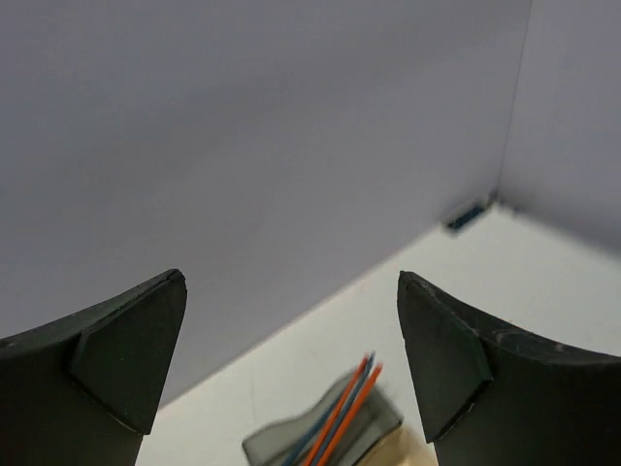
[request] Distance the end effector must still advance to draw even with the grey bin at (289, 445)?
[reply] 10 millimetres
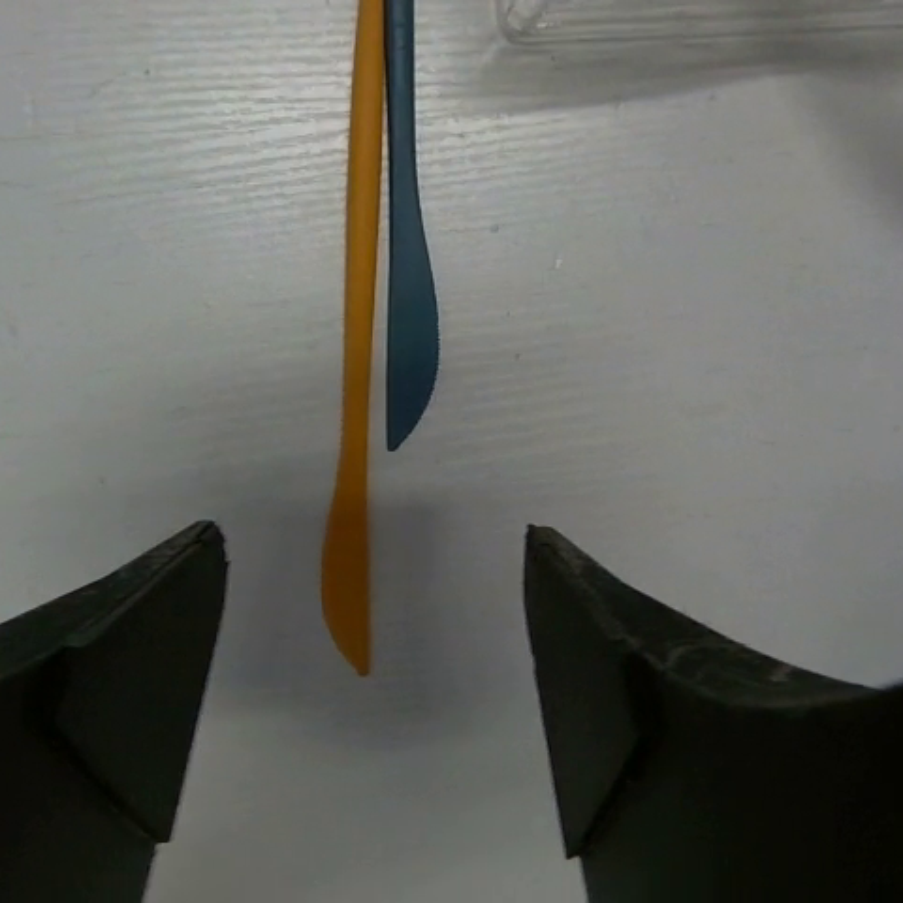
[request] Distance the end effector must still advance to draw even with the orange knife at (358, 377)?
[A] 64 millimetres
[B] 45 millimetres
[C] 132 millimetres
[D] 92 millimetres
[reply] A
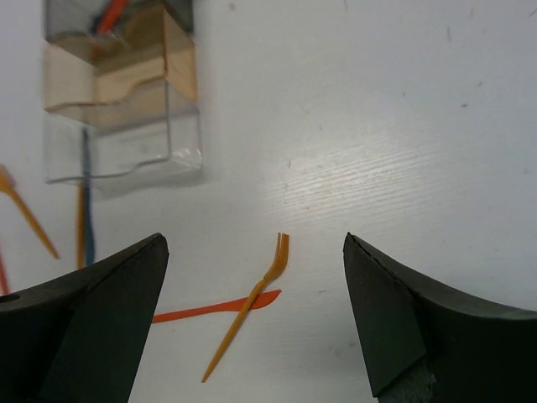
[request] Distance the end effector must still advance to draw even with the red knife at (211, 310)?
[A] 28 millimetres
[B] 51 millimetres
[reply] B
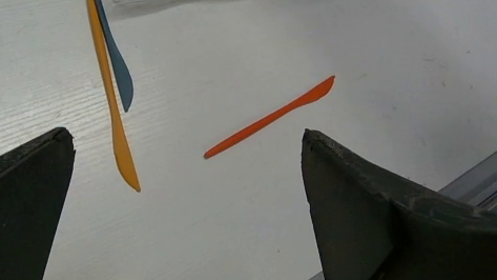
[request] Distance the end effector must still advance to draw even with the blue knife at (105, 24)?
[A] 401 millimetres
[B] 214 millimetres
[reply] B
